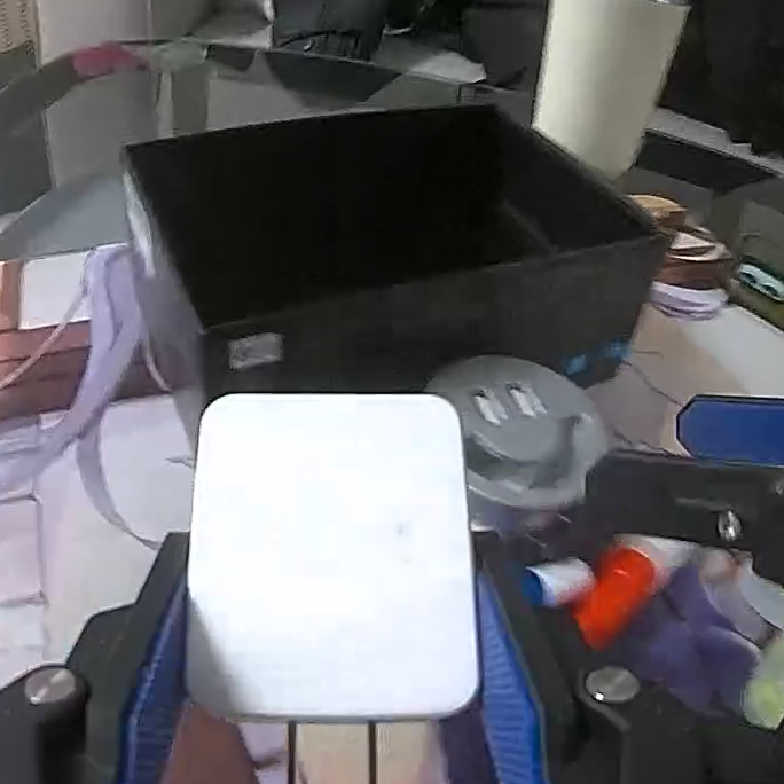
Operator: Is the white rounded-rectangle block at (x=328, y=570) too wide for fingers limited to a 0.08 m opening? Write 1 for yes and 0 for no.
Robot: 0
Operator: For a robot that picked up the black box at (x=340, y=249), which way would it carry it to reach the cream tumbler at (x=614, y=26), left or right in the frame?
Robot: Right
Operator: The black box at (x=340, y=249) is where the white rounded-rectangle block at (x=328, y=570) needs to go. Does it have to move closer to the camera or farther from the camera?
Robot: Farther
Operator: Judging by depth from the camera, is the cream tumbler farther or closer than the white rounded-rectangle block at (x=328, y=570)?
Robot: Farther
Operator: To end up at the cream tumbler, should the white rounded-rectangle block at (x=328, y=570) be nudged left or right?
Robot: Right
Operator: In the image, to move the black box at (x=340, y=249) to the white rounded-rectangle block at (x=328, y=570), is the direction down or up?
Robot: Down
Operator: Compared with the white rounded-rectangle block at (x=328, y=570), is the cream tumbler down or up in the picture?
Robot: Up
